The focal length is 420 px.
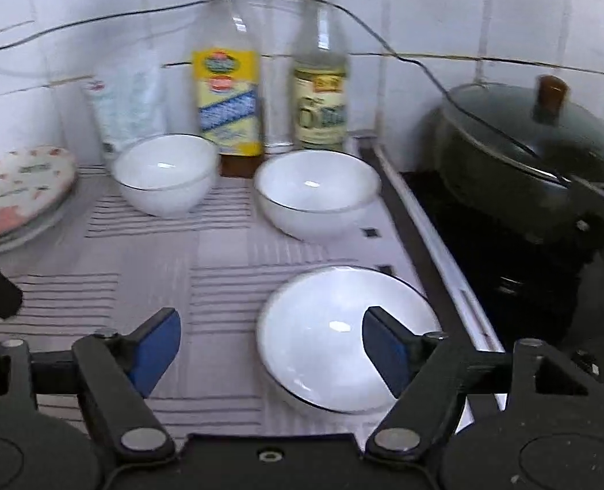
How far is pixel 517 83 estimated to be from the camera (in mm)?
571

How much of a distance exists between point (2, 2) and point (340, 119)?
47.3cm

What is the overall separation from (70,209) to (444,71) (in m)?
0.536

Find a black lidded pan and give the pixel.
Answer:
(538, 155)

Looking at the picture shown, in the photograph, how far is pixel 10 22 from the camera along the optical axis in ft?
1.329

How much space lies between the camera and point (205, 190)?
43.1 centimetres

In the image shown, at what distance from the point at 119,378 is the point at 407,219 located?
420mm

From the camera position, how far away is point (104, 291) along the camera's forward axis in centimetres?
37.0

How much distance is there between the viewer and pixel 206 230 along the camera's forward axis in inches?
17.44

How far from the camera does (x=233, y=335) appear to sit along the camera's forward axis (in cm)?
34.0

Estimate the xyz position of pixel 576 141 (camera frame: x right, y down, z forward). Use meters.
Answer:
(0.324, -0.115, 0.416)

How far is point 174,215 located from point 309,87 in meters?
0.205

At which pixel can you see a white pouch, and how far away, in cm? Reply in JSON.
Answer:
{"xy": [130, 109], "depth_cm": 47.6}

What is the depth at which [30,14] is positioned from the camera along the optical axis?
40.7cm

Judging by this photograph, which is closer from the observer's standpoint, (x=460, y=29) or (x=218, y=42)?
(x=218, y=42)

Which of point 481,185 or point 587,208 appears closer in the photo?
point 587,208

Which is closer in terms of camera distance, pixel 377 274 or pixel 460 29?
pixel 377 274

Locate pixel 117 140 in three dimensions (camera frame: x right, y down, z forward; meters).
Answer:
(-0.229, -0.129, 0.486)

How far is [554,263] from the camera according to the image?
0.436 metres
